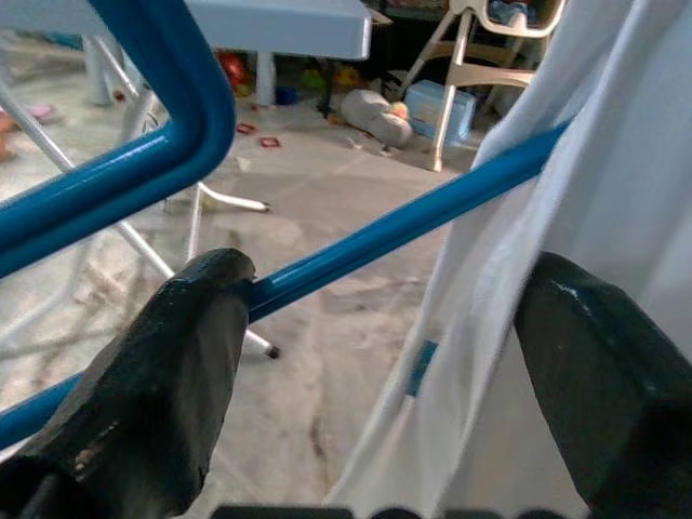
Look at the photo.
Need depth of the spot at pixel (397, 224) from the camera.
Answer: 0.099 meters
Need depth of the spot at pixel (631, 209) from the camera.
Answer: 0.098 meters
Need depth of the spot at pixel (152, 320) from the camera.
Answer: 0.069 meters
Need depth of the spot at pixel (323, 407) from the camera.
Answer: 0.916 meters
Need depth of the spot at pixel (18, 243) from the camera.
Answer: 0.076 meters
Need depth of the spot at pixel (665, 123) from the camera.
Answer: 0.091 meters
